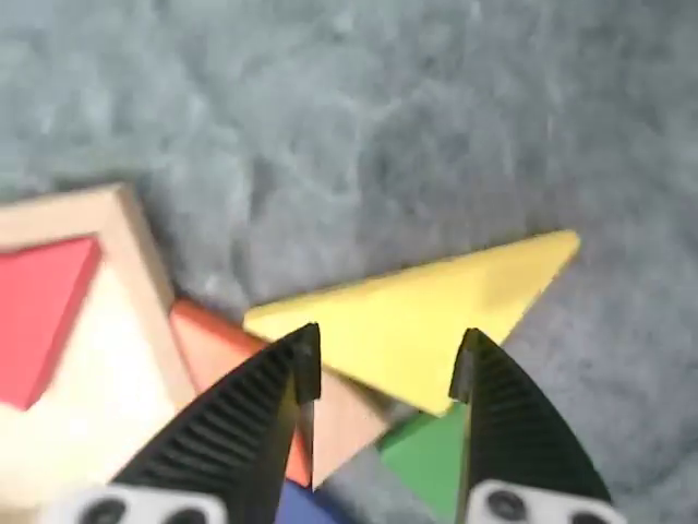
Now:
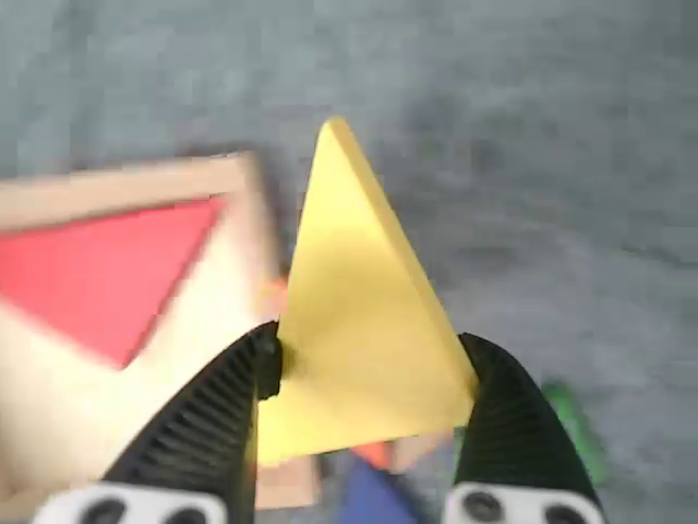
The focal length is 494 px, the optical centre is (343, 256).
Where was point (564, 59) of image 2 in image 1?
[469, 68]
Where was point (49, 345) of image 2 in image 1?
out of view
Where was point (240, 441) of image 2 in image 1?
on the gripper
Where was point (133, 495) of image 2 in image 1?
on the gripper
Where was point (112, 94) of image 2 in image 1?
out of view
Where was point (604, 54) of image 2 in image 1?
[514, 60]
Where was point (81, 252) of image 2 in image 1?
out of view
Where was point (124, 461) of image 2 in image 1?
on the gripper
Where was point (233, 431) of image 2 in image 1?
on the gripper
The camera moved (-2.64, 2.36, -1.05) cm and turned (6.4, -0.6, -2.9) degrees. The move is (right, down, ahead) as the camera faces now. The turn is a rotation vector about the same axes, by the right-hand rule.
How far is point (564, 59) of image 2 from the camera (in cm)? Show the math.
Match in image 1: (469, 68)
Lens distortion: small
Corrected for the turn = (469, 68) rotated by (-6.4, 0.6, 2.9) degrees = (478, 135)
Disparity in x = 478 - 564 = -86 px
Pixels from centre = 478 - 343 = 135 px
Depth = (focal length · move right - pixels from centre · move ahead) / disparity = (494 · (-2.64) - 135 · (-1.05)) / (-86) = (-1304.16 - (-141.75)) / (-86) = -1162.41 / (-86) = 13.5 cm
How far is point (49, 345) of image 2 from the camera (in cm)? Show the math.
Match in image 1: out of view, so can't triangulate
Depth ≈ 17.3 cm
